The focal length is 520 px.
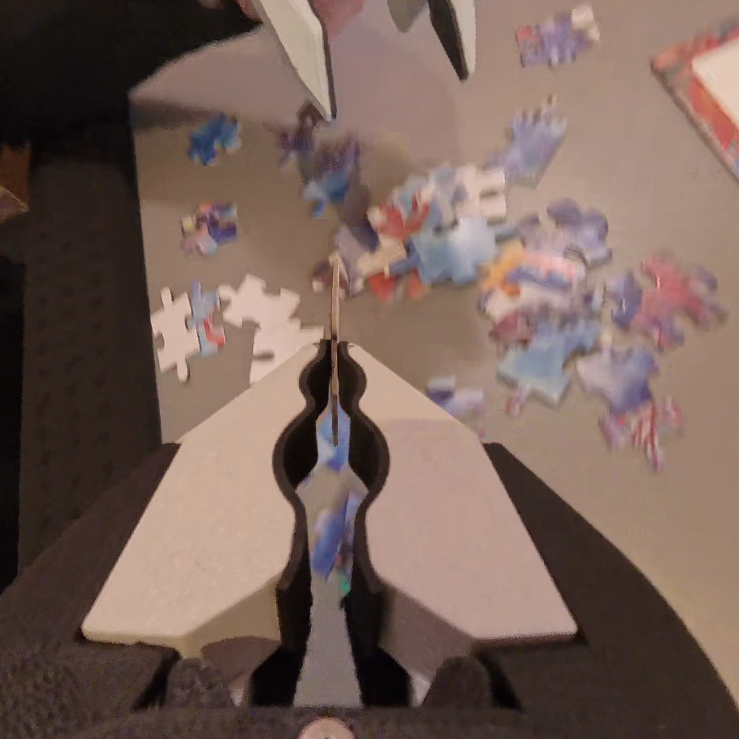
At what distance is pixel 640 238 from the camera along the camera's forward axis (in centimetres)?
28.9

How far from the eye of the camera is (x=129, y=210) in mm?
402

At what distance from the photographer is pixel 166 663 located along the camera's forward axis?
2.25 inches

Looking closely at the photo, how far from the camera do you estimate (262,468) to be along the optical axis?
87 millimetres

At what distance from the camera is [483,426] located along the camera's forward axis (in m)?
0.27

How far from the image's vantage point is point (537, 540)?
0.253 ft

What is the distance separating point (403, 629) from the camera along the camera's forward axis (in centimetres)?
6.9

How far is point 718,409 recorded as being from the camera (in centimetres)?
24.6

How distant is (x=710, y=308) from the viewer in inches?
10.44
